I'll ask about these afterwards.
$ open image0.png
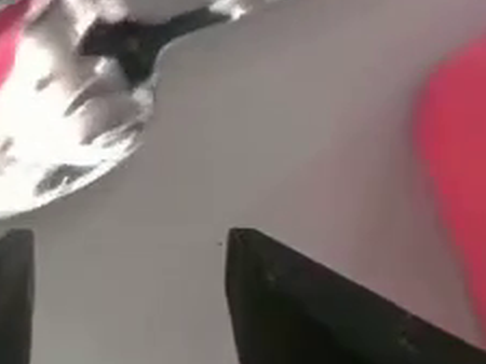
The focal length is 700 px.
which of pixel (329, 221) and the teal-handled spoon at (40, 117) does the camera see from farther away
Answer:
pixel (329, 221)
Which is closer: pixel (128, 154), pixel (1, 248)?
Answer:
pixel (1, 248)
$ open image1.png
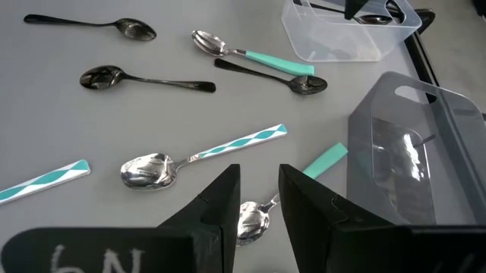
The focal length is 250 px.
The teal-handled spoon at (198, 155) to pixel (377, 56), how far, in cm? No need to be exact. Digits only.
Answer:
36
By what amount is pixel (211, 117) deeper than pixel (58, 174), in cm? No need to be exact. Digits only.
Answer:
8
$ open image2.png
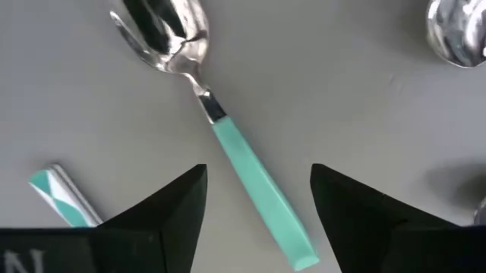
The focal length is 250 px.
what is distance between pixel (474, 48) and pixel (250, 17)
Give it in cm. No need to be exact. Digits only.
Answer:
10
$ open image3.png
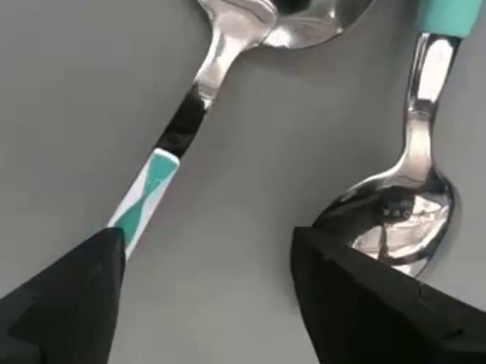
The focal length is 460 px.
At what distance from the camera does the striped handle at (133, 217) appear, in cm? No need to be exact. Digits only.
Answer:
11
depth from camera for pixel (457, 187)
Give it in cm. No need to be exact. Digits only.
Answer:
12
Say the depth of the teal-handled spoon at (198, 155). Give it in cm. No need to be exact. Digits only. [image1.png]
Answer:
29
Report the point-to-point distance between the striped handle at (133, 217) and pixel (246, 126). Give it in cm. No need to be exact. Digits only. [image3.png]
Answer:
3
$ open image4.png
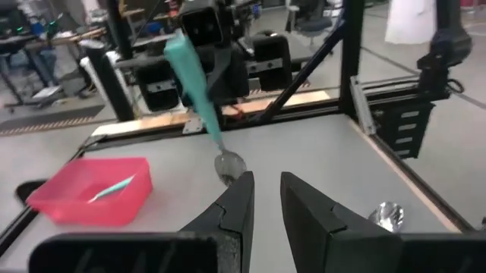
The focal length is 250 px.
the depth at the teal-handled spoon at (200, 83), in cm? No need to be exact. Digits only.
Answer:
22
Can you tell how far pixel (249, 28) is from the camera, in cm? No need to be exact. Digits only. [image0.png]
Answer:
17
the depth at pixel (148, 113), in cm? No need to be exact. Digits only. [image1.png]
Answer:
31
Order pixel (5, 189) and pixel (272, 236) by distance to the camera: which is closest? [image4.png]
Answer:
pixel (272, 236)
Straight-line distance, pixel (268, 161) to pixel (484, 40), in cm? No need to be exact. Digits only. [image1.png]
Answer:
313
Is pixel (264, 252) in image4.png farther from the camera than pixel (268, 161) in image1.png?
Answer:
yes
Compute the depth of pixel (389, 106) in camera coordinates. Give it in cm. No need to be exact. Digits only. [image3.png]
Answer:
11
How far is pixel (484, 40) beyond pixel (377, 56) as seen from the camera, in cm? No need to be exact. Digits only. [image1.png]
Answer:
186
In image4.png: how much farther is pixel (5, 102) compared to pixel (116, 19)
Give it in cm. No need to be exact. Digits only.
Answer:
313
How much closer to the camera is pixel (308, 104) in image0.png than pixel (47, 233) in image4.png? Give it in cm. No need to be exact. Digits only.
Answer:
27
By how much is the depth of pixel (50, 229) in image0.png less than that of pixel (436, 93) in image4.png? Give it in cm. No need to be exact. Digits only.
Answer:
51
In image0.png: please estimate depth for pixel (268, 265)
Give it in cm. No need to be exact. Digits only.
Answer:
10
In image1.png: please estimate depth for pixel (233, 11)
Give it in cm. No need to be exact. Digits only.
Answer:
43
